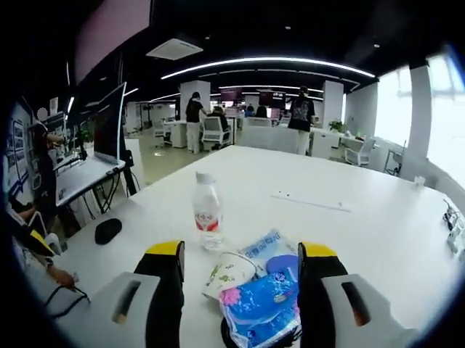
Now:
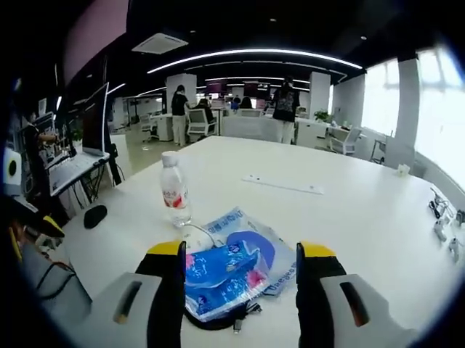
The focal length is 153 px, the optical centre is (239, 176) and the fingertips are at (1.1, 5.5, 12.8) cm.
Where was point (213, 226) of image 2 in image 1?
[250, 250]
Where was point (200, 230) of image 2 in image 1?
[241, 257]
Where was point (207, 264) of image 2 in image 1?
[254, 297]
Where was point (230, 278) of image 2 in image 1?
[281, 309]
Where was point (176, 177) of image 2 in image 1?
[212, 197]
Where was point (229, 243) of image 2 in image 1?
[272, 270]
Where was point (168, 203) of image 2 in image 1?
[201, 226]
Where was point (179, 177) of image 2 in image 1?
[215, 197]
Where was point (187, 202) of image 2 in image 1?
[222, 224]
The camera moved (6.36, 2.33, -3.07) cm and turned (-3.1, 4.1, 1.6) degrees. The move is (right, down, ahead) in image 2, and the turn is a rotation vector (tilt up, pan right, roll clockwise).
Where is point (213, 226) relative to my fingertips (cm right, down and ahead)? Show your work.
Same point in image 1: (250, 250)
Lens distortion: too large to triangulate
Depth: about 32.3 cm
Right of the camera: about -5.8 cm
Down from the camera: about 11.1 cm
Offset = (right, down, depth) - fingertips = (-5.8, 11.1, 32.3) - (1.1, 5.5, 12.8) = (-6.9, 5.6, 19.5) cm
Between the fingers? no
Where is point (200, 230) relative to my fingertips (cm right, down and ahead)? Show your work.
Same point in image 1: (241, 257)
Lens distortion: too large to triangulate
Depth: about 25.2 cm
Right of the camera: about -6.8 cm
Down from the camera: about 9.4 cm
Offset = (right, down, depth) - fingertips = (-6.8, 9.4, 25.2) - (1.1, 5.5, 12.8) = (-7.9, 3.9, 12.4) cm
Between the fingers? no
